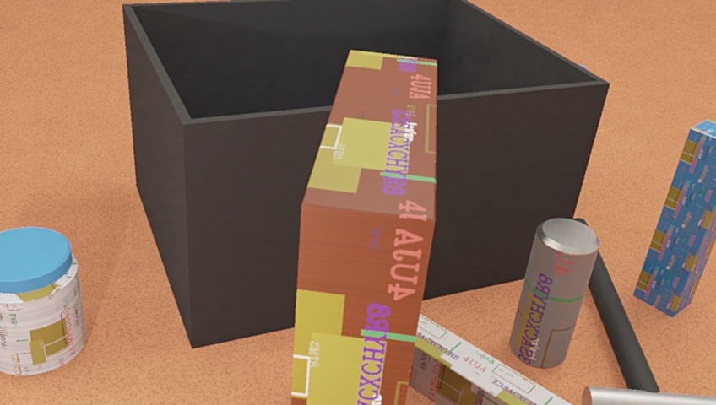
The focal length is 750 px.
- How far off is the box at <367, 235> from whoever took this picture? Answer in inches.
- 13.1 inches
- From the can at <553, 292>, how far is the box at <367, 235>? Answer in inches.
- 13.6 inches
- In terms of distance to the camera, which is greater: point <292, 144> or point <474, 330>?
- Point <474, 330>
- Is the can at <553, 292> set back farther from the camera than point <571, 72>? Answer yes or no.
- No
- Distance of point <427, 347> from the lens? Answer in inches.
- 24.6 inches
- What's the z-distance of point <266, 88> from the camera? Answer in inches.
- 35.0 inches
